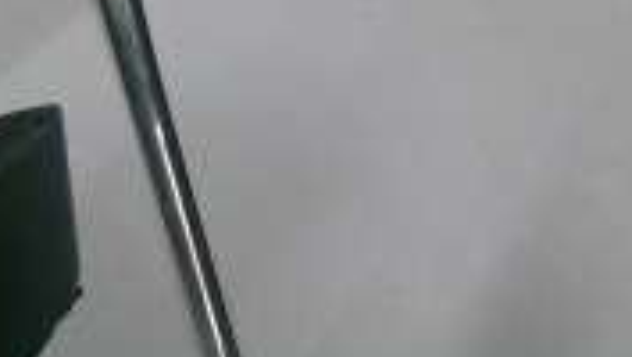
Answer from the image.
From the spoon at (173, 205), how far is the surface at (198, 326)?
2.7 centimeters
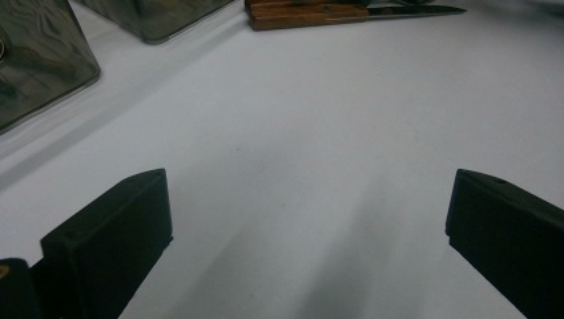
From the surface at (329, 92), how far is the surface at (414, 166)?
7.0 centimeters
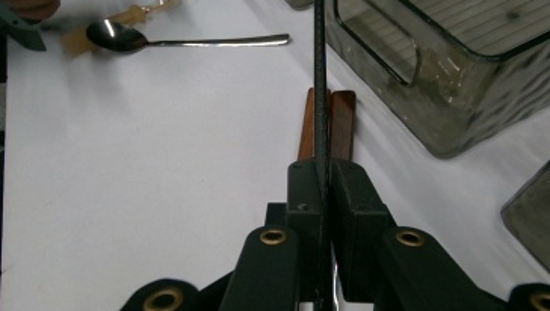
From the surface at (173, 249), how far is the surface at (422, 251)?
15.8 centimeters
